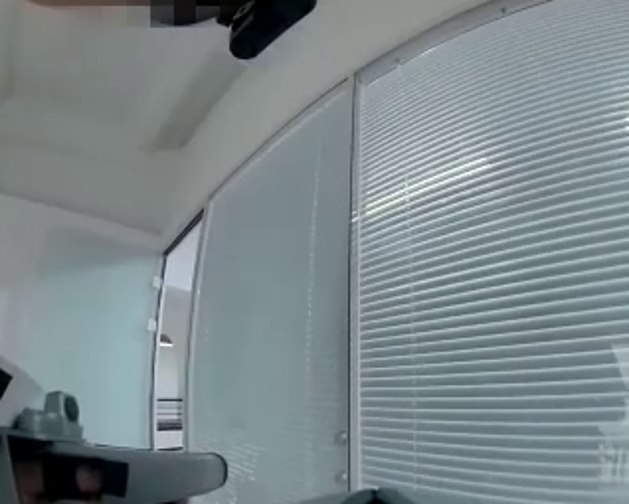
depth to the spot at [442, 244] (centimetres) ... 61
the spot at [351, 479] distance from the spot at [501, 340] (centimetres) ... 48
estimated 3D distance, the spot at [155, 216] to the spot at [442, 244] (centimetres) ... 256
